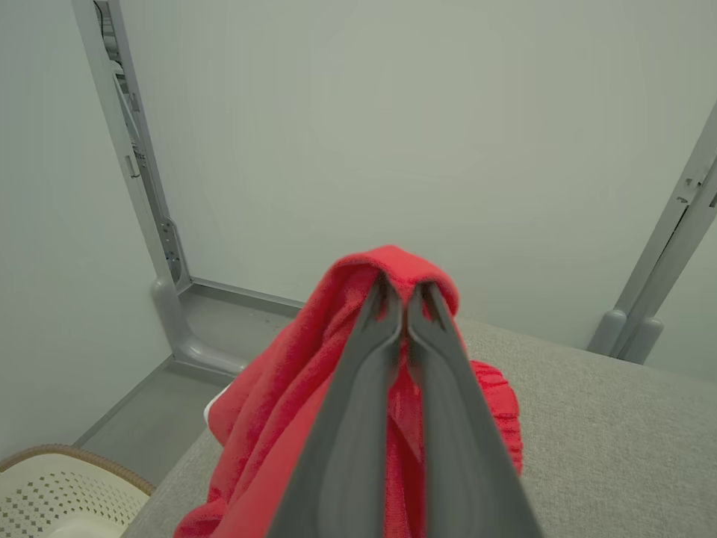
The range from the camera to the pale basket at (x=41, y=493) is 54cm.
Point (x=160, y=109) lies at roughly 75cm from the camera.
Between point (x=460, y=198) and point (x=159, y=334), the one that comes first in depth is point (x=460, y=198).
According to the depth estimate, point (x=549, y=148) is 54cm from the camera.
